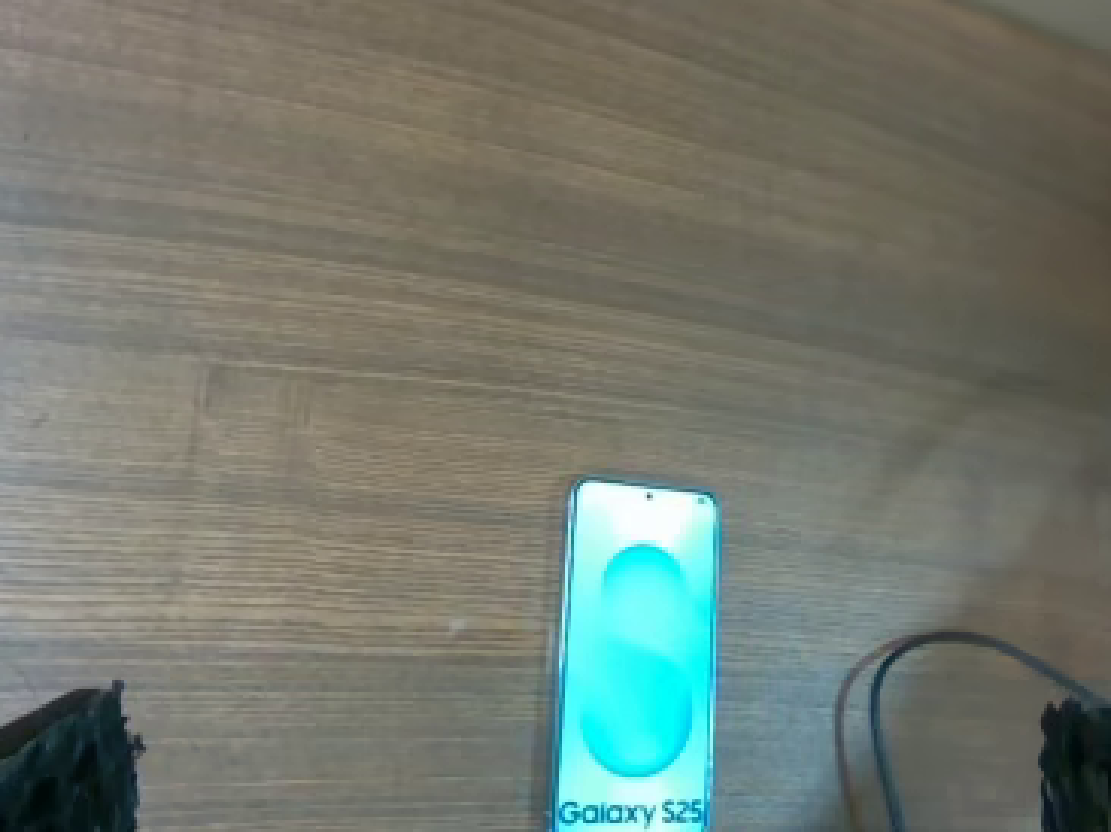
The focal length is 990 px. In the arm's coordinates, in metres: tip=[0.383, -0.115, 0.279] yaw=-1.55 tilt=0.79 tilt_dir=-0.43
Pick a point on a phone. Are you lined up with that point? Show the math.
Phone: at (645, 526)
Spot straight below the gripper: (276, 669)
Offset right in the picture ≈ 0.144 m
Offset up in the picture ≈ 0.059 m
Picture right, in the arm's axes = (cos(yaw), sin(yaw)) = (cos(-1.55), sin(-1.55)) = (0.021, -1.000)
Picture up, in the arm's axes = (-sin(yaw), cos(yaw)) = (1.000, 0.021)
Move = offset right × picture right + offset up × picture up = 0.144 × (0.021, -1.000) + 0.059 × (1.000, 0.021) = (0.062, -0.143) m
Target = tip + move = (0.383, -0.115) + (0.062, -0.143) = (0.445, -0.258) m
Length of the move = √(0.062² + (-0.143)²) = 0.156 m
Lined up (within 0.02 m)? 0.156 ≥ 0.02, so no
